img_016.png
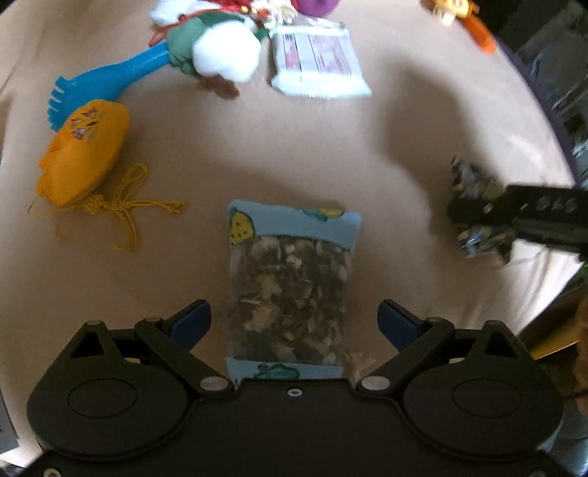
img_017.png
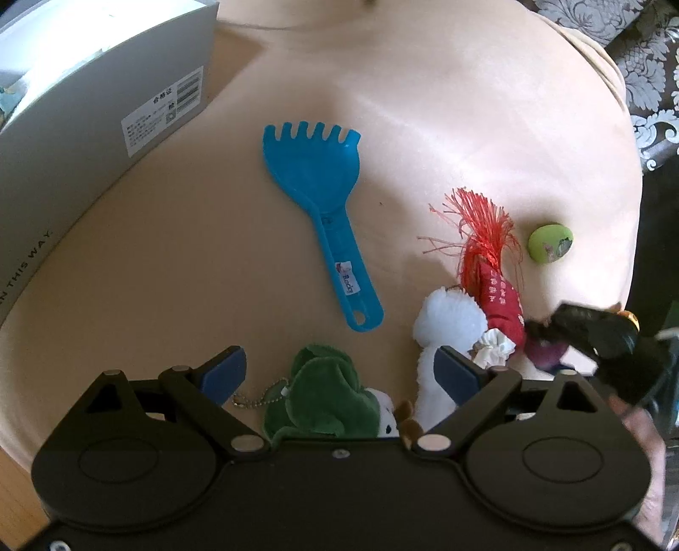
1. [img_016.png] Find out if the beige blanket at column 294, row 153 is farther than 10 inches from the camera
no
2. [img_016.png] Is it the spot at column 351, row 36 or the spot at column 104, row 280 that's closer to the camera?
the spot at column 104, row 280
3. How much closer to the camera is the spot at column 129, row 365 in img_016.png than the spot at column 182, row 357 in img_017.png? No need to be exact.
5 inches
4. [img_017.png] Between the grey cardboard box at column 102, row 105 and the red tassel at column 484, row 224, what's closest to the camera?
the grey cardboard box
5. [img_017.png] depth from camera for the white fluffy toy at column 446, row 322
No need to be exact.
9 inches
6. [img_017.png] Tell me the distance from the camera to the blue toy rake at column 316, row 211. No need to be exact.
9 inches
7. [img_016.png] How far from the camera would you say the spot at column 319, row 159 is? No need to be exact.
8 inches
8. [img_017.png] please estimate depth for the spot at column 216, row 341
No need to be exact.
7 inches
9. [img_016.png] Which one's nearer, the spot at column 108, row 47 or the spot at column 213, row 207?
the spot at column 213, row 207
